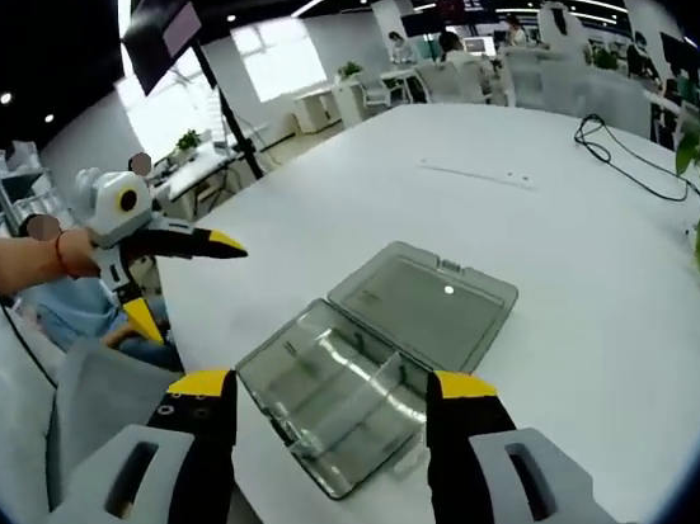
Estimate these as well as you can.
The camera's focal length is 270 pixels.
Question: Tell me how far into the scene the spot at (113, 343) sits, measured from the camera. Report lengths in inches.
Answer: Around 25.1 inches.

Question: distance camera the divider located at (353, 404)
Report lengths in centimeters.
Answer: Estimated at 18.0 centimeters.

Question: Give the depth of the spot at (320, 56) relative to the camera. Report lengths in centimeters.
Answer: 425.8 centimeters from the camera.

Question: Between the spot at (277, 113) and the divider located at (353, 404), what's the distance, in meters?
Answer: Straight line: 5.248 meters.

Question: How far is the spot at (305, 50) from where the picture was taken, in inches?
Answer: 159.5 inches.

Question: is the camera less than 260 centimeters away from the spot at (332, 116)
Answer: no

